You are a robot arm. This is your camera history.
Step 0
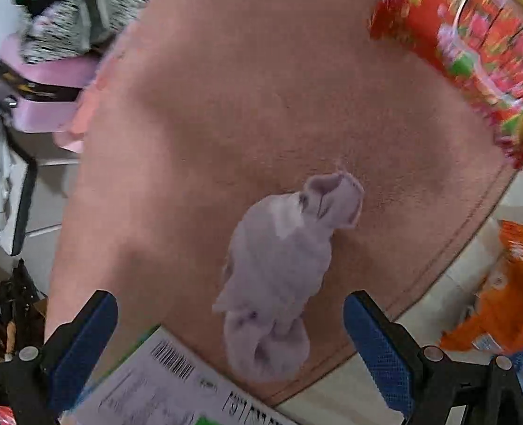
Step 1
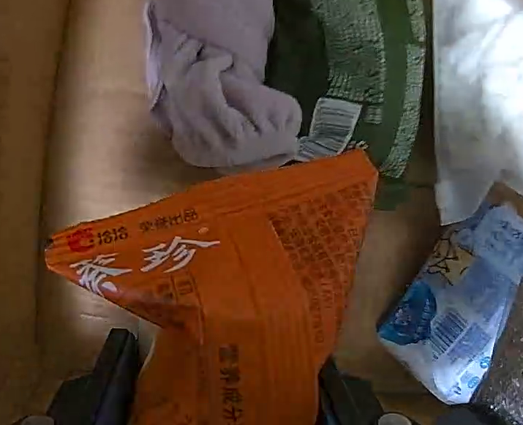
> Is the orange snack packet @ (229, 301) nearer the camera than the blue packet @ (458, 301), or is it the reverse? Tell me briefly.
The orange snack packet.
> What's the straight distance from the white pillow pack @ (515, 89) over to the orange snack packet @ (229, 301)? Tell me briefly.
Estimated: 156 millimetres.
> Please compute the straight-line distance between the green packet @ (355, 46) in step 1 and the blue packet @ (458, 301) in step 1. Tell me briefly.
Somewhere around 129 millimetres.
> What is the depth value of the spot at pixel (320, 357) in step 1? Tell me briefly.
Estimated at 88 millimetres.
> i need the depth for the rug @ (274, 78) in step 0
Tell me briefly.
Maybe 130 millimetres.
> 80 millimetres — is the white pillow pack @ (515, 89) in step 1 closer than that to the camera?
no
